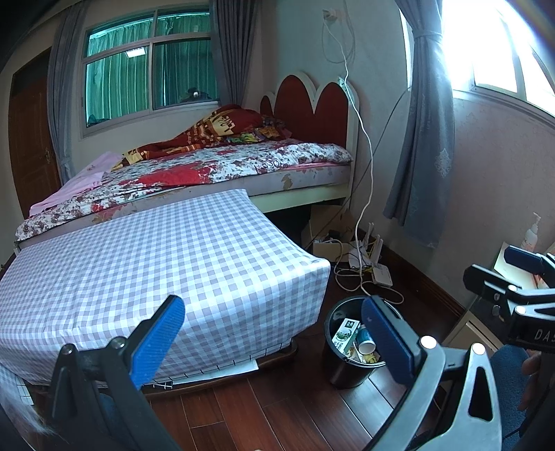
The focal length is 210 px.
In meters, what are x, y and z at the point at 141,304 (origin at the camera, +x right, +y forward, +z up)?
(-0.242, 0.327, -0.127)

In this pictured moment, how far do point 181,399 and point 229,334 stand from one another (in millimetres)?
405

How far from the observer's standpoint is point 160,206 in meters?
0.78

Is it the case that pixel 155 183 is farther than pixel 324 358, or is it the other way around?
pixel 155 183

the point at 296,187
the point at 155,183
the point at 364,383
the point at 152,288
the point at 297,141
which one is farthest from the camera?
the point at 297,141

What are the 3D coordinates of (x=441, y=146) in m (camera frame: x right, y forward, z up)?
(0.600, 0.516, 0.318)

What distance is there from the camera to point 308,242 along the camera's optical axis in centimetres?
114.6

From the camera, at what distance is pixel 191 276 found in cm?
39.5

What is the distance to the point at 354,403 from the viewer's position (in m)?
0.48

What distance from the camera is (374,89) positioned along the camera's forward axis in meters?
0.83

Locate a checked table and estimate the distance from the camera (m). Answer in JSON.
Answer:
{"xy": [156, 270], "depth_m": 0.412}

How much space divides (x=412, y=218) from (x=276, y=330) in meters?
0.68

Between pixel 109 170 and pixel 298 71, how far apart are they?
5.315ft

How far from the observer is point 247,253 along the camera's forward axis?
0.45 metres

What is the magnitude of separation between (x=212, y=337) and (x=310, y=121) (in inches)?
57.41

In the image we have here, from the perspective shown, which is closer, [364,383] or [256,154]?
[364,383]

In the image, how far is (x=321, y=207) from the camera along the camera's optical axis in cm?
124.3

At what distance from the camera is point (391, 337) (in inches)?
2.98
